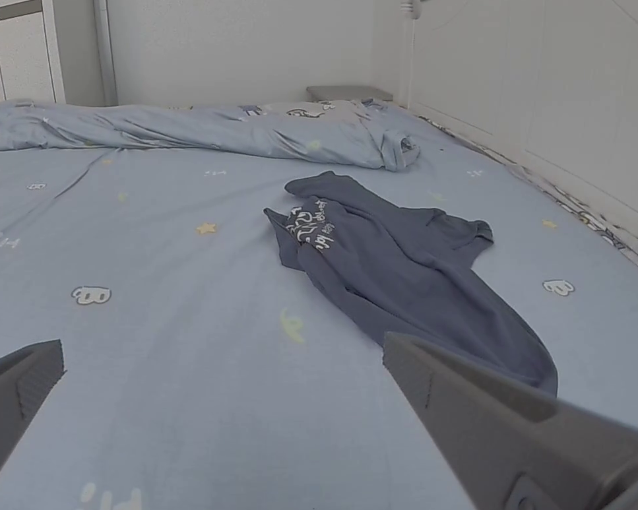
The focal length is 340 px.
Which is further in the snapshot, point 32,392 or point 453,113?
point 453,113

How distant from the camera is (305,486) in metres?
0.243

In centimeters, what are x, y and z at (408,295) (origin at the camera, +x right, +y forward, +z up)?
(10.1, 40.6, -4.7)

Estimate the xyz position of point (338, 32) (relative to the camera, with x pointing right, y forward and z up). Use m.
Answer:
(0.169, 1.689, 1.210)

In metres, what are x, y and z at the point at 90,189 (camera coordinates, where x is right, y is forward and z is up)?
(-0.461, 0.583, 0.119)

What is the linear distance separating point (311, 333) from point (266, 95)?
5.748 ft

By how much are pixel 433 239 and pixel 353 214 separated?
0.399ft

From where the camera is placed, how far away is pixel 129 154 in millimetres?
762

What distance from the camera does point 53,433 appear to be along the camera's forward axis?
220mm

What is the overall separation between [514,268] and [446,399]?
0.485m

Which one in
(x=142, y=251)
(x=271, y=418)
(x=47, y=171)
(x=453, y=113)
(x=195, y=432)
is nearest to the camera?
(x=195, y=432)

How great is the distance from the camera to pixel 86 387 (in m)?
0.264

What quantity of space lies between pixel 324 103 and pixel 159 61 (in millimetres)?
1041

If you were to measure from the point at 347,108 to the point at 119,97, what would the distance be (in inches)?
53.61

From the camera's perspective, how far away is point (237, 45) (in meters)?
1.604

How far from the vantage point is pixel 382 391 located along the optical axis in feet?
1.057

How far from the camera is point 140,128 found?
0.804 m

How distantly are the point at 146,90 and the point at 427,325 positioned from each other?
192.6 cm

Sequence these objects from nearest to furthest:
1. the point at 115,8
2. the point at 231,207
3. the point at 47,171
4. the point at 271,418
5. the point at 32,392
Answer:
the point at 32,392, the point at 271,418, the point at 231,207, the point at 47,171, the point at 115,8

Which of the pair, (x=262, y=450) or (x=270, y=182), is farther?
(x=270, y=182)

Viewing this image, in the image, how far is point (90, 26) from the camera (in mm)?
1247

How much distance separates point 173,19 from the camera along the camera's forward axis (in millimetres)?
1435

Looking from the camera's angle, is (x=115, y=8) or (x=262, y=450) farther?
(x=115, y=8)
